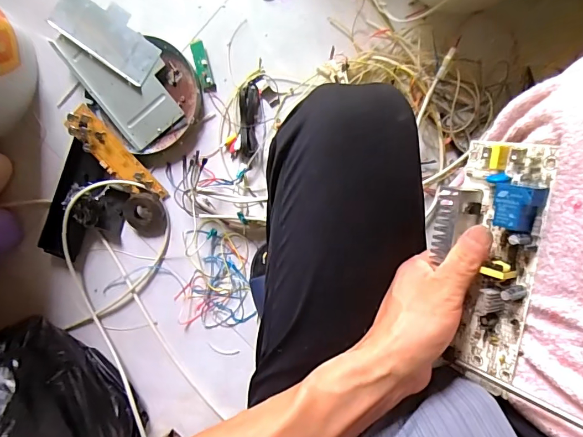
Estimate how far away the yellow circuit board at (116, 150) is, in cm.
71.5
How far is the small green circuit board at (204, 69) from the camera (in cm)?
70.9
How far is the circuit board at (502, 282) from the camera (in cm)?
32.0
